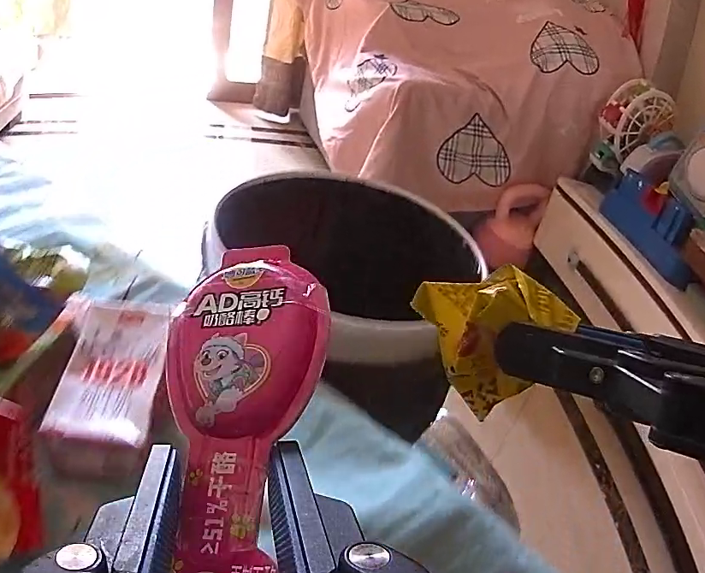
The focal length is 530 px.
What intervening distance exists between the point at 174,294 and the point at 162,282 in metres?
0.014

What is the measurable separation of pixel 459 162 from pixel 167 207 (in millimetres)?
790

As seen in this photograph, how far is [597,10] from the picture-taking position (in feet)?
4.219

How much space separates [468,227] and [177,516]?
1.454 m

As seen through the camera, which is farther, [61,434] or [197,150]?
[197,150]

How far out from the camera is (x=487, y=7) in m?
1.385

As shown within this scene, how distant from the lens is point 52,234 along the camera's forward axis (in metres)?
0.327

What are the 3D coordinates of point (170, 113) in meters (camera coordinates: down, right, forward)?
(-0.731, -0.718, 2.013)

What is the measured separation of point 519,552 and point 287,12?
6.670 feet

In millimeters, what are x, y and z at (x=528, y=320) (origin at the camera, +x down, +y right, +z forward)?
(11, 66, 189)

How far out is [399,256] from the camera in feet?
1.507

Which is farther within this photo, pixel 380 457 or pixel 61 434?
pixel 380 457

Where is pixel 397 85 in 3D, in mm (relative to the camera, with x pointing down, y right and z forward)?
(-469, 123, 1182)

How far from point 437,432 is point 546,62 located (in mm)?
1026

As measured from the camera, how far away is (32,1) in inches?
105.10

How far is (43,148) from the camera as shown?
60.83 inches

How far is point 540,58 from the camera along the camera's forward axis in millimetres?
1217

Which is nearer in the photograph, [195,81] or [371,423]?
[371,423]

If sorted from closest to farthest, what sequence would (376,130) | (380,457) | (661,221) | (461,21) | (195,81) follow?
1. (380,457)
2. (661,221)
3. (376,130)
4. (461,21)
5. (195,81)

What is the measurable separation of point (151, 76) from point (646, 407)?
9.002 ft

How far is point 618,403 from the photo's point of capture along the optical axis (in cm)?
14.3

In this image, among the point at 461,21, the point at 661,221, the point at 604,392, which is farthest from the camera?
the point at 461,21

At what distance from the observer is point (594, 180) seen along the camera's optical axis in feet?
4.282
